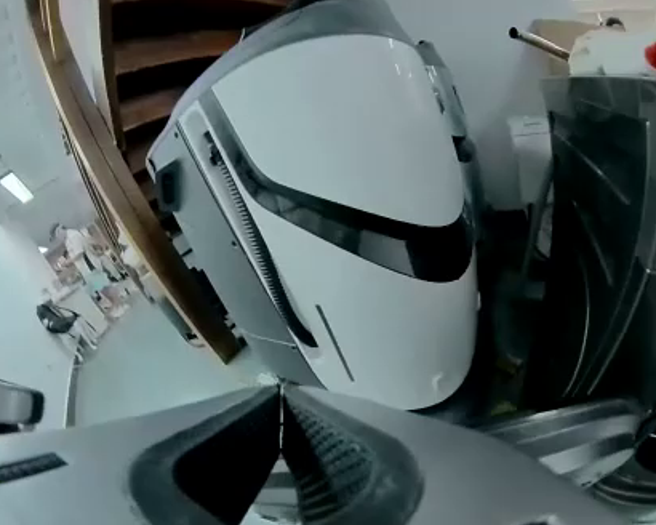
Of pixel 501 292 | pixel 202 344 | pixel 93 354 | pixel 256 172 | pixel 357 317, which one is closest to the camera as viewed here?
pixel 256 172

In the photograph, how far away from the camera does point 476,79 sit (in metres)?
0.98

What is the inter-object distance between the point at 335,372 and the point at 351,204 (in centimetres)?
40.6

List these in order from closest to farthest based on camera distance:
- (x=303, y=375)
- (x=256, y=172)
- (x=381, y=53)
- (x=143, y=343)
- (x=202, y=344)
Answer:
(x=381, y=53) → (x=256, y=172) → (x=303, y=375) → (x=202, y=344) → (x=143, y=343)

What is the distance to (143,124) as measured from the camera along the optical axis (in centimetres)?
81.4

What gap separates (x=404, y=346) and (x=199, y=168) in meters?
0.52

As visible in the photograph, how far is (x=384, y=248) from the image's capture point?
1.192 ft

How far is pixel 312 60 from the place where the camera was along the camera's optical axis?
25.9 centimetres

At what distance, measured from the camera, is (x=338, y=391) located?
60.2 cm

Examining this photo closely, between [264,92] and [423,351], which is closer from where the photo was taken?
[264,92]

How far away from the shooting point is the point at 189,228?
53.4cm

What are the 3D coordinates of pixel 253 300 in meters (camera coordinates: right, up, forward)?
(-0.177, -0.091, 0.555)

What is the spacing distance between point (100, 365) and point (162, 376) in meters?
1.33

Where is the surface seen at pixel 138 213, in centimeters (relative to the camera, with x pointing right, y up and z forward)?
(-83.6, 22.5, 86.5)

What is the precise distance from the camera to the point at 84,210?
240.9 centimetres

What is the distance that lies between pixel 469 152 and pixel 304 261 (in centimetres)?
95.3

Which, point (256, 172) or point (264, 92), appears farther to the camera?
point (256, 172)

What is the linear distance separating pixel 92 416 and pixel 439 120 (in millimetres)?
2662

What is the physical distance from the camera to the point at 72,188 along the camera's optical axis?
2176mm

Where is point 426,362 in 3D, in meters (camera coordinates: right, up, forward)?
(0.204, -0.200, 0.466)

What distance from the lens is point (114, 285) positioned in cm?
278.3

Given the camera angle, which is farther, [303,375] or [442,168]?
[303,375]

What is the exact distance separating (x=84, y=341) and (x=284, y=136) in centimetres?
349.2
